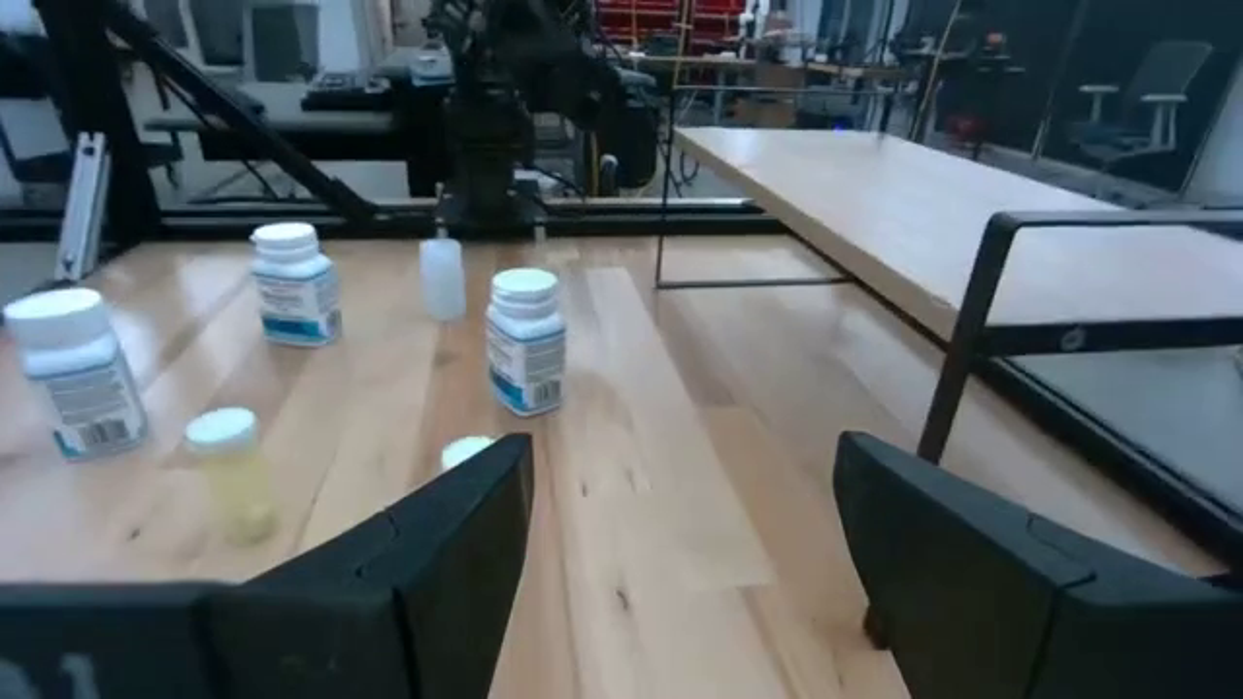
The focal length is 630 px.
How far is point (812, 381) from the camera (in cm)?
45.9
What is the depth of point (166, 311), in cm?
50.9
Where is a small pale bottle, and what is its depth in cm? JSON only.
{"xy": [222, 433], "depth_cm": 27.1}
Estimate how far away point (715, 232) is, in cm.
76.5
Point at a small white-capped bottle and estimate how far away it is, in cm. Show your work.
Location: (525, 317)
Edge pixels: (526, 268), (526, 414)
Span in pixels = 414 - 268 = 146 px
Physical span: about 9.2 cm
Distance = focal length * physical span / span in pixels = 630 * 9.2 / 146 = 39.7 cm
